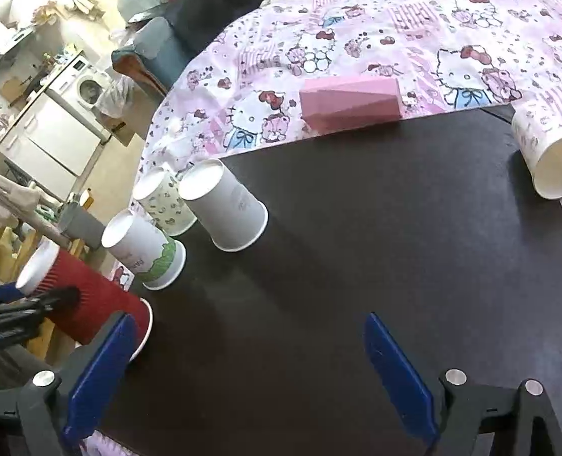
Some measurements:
- Give me the range from the camera to the surface at (501, 192).
- 23.4 centimeters
- Give me the range from the camera to the surface at (252, 450).
- 19.7 centimeters
- Give me the range from the camera to the surface at (161, 225).
- 37.6 centimeters
- Give me the range from the camera to the surface at (62, 150).
- 210.4 centimeters
- Give me the range from the camera to the surface at (419, 103).
- 34.2 centimeters
- Give me the range from the camera to the surface at (39, 37).
- 198.4 centimeters
- I'd like the distance from the camera to the surface at (11, 106).
- 192.1 centimeters
